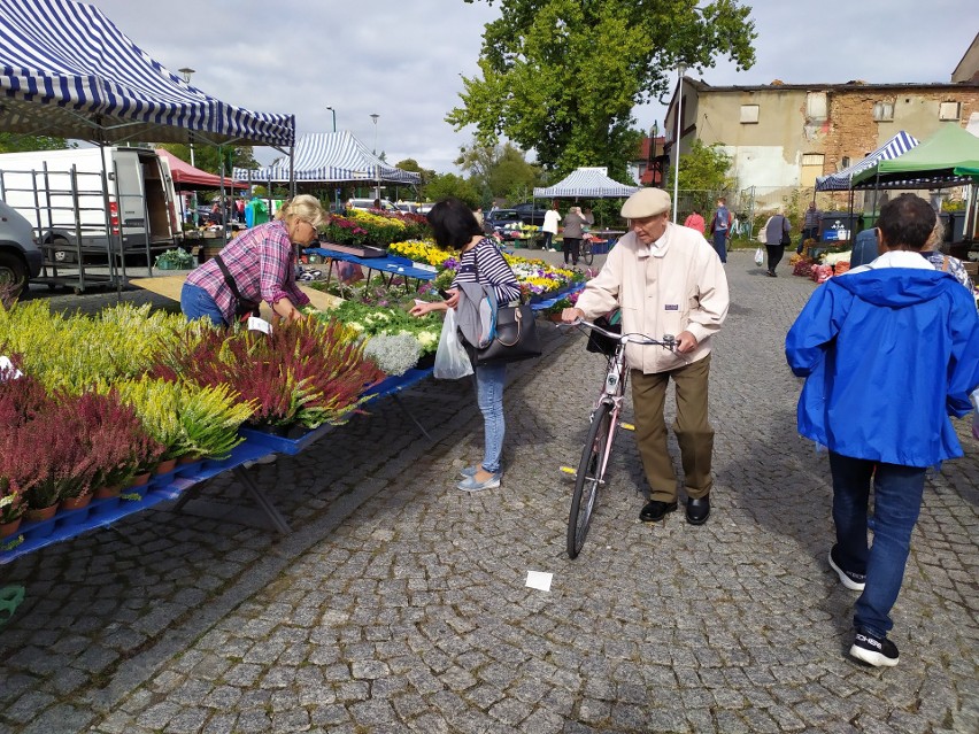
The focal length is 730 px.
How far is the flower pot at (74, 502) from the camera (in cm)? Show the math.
Edges: (60, 506), (92, 496)
Actual span ≈ 11.8 cm
Apparent span = √((92 − 60)² + (506 − 496)²) = 34 px
Depth = focal length × actual span / apparent span = 730 × 11.8 / 34 = 253.4 cm
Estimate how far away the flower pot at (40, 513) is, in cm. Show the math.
Edges: (26, 517), (57, 510)
Actual span ≈ 10.8 cm
Apparent span = √((57 − 26)² + (517 − 510)²) = 32 px
Depth = focal length × actual span / apparent span = 730 × 10.8 / 32 = 246.4 cm
